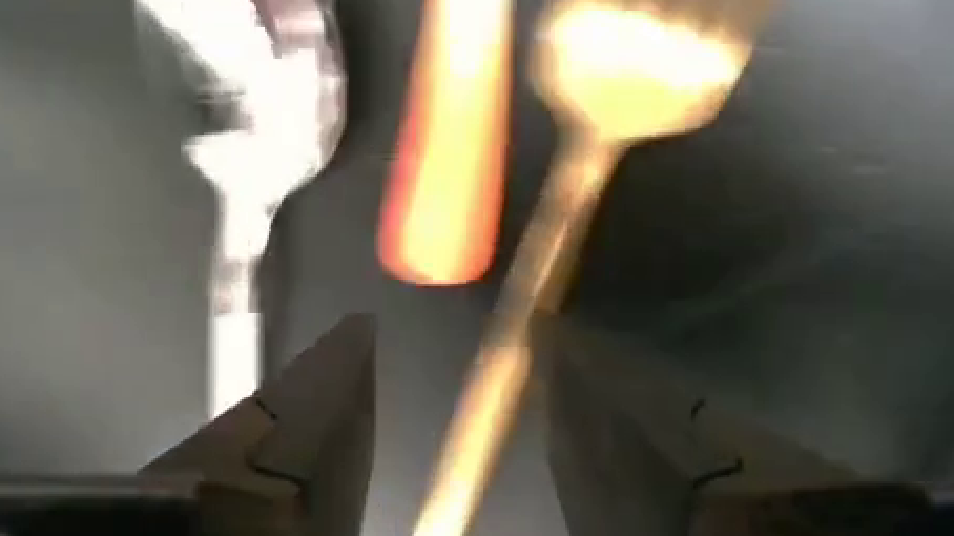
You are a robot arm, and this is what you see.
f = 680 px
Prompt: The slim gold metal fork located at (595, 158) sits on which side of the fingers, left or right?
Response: right

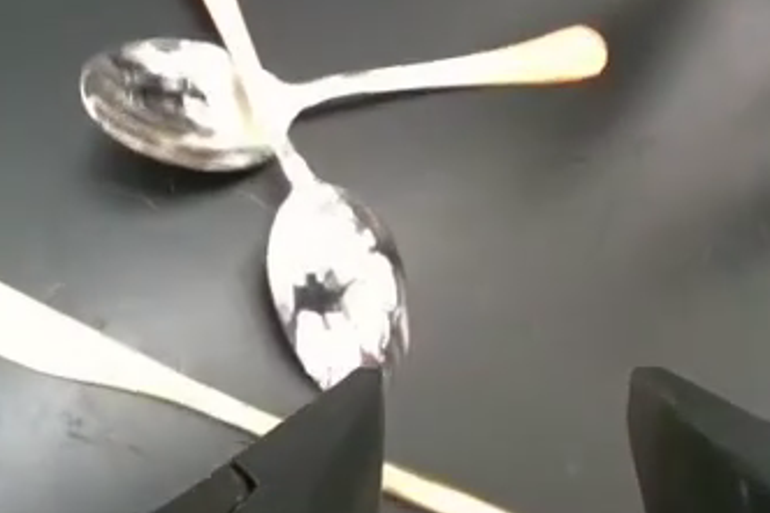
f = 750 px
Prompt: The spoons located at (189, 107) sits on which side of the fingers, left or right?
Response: left

